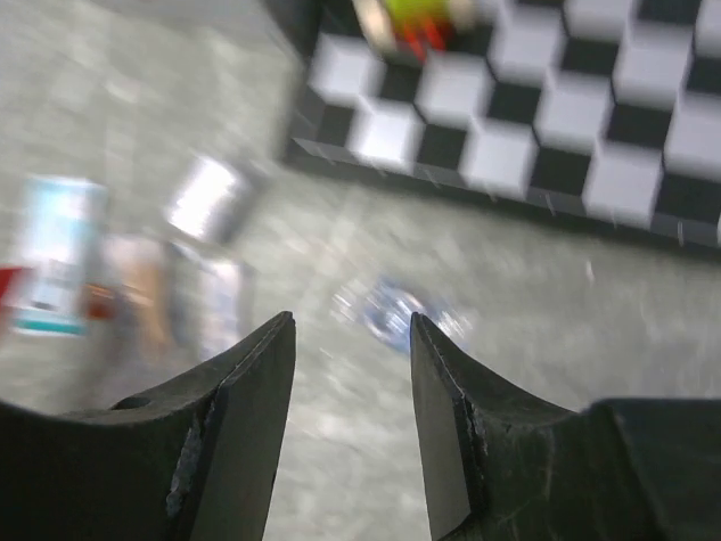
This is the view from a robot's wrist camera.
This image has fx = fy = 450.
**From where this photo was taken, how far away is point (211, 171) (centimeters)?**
29.6 cm.

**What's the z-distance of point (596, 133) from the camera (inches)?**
10.1 in.

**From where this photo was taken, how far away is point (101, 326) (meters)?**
0.338 m.

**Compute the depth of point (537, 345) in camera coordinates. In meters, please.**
0.274 m.

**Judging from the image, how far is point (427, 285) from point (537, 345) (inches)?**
3.0 in.

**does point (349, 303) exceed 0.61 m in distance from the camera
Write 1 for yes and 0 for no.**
0

